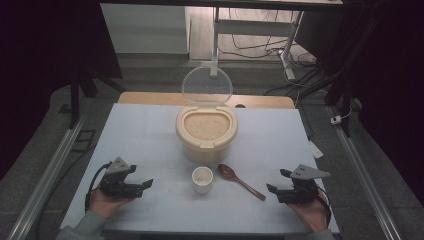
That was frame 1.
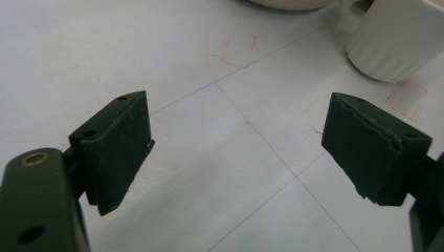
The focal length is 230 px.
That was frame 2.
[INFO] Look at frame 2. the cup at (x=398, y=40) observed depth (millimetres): 163
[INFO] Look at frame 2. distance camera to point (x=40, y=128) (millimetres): 145
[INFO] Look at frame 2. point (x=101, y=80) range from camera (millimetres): 169
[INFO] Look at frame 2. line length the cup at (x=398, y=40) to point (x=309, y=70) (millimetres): 64
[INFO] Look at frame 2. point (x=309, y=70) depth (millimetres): 199
